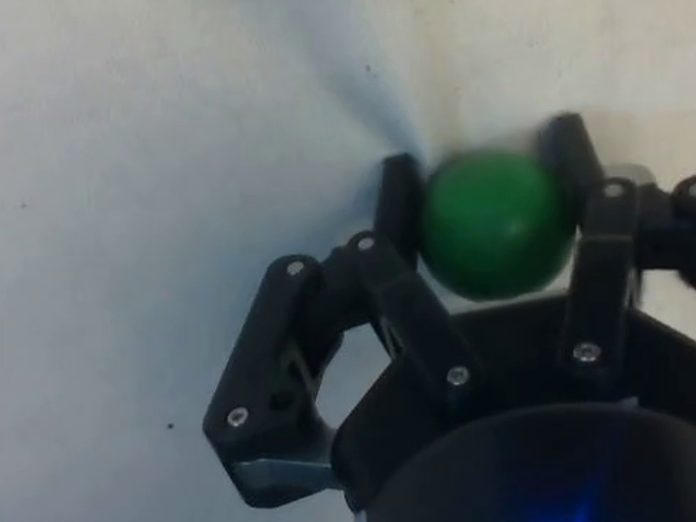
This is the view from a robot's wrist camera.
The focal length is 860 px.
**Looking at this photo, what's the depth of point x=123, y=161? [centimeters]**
about 25.6cm

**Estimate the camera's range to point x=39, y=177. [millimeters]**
about 259mm

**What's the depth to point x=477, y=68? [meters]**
about 0.241m

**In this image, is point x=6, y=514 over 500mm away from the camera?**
no

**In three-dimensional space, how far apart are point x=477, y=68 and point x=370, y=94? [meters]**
about 0.030m

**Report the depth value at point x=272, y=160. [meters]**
about 0.256m

